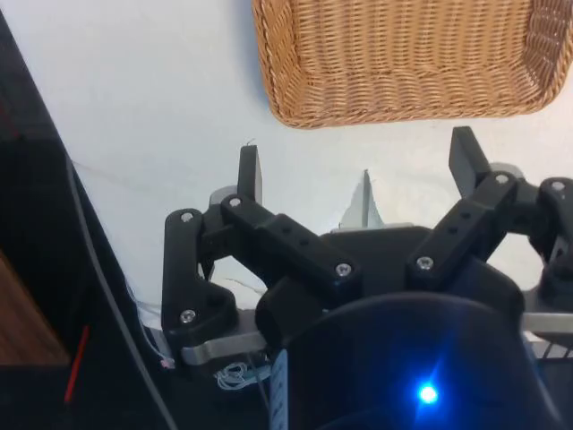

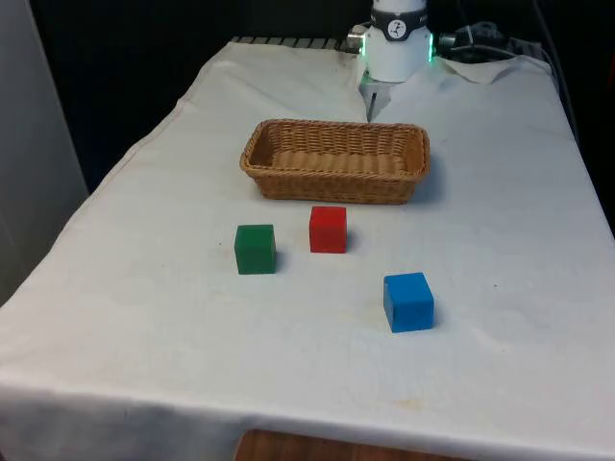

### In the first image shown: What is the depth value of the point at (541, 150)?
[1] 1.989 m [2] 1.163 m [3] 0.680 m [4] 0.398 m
[3]

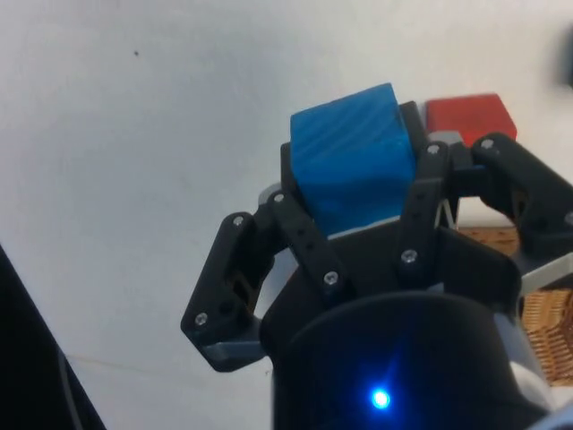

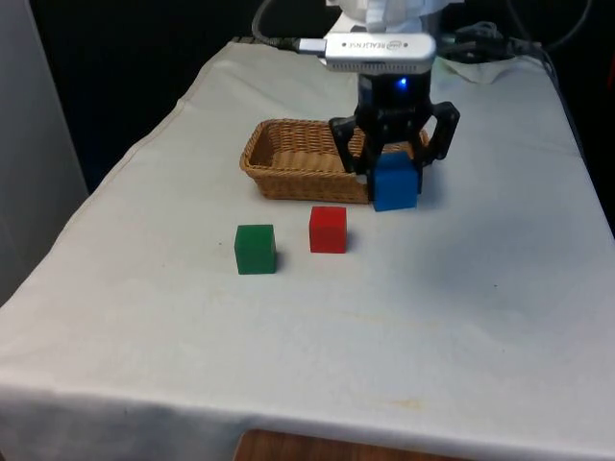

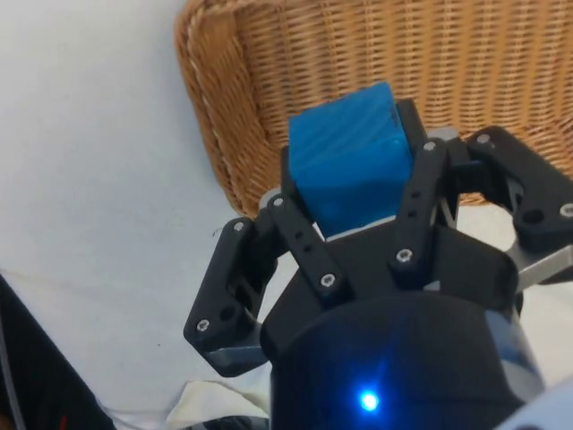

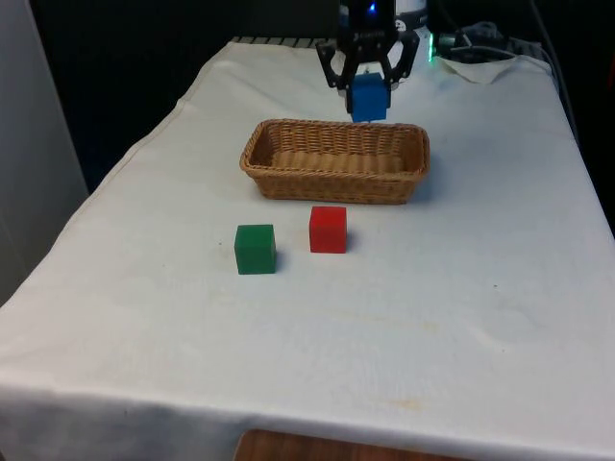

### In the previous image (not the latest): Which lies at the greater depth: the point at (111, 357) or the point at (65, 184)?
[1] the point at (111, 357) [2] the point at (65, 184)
[1]

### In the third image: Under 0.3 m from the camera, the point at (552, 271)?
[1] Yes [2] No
[1]

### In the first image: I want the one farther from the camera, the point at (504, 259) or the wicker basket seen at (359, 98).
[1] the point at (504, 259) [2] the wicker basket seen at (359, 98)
[1]

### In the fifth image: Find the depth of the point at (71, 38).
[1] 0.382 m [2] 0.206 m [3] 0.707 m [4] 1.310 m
[1]

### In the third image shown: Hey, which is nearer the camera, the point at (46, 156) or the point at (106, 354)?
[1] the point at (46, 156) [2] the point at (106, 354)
[1]

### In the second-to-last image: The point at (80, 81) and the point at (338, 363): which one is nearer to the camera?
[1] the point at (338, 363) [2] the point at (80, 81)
[1]

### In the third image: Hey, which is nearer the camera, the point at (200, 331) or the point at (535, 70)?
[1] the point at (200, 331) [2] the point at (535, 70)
[1]

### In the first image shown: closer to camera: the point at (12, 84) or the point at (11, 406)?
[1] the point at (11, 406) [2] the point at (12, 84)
[1]

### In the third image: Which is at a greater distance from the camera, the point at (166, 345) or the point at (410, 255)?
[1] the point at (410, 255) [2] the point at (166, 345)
[2]

